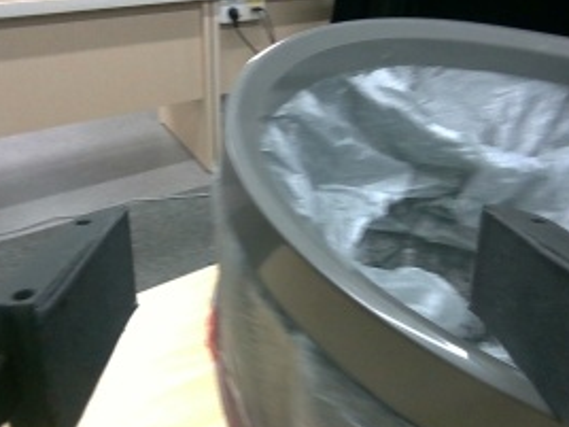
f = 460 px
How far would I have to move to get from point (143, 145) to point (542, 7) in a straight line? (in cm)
158.0 centimeters
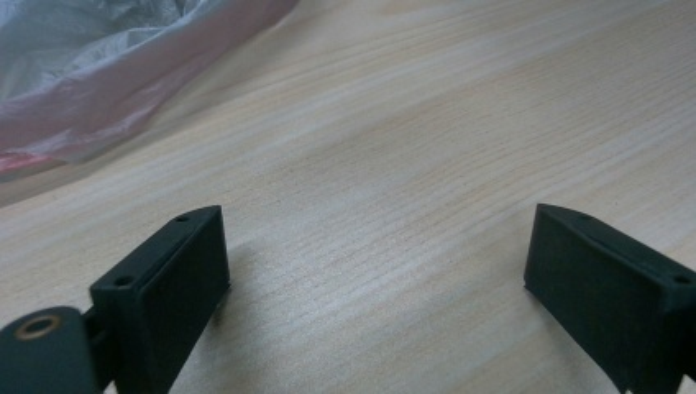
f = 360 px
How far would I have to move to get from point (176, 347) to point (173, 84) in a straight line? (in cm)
10.1 centimeters
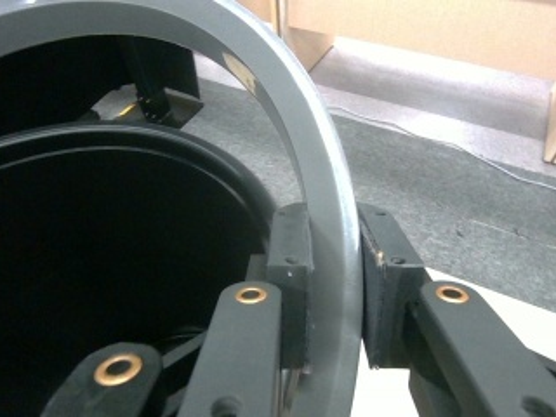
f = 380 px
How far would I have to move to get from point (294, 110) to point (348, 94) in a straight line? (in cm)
181.7 centimeters
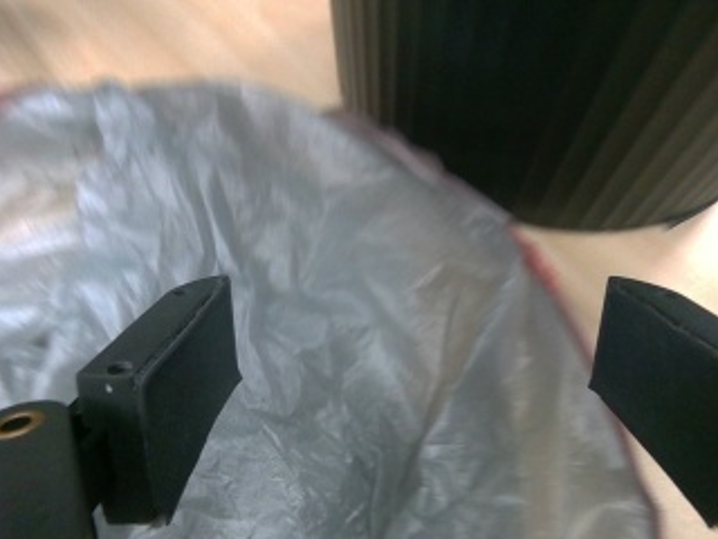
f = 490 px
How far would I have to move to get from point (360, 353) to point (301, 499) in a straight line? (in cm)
4.6 centimeters
